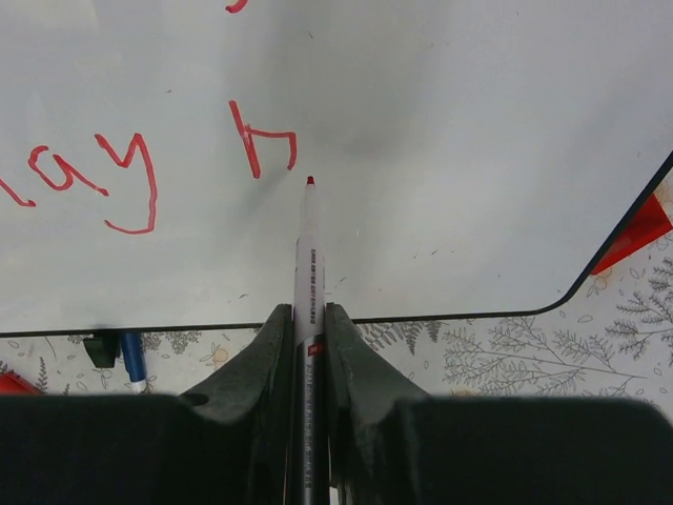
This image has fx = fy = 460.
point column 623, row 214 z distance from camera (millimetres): 262
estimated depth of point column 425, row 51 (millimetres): 186
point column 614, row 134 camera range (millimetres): 218
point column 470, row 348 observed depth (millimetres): 346
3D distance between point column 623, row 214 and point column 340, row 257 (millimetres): 161
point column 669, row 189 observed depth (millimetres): 356
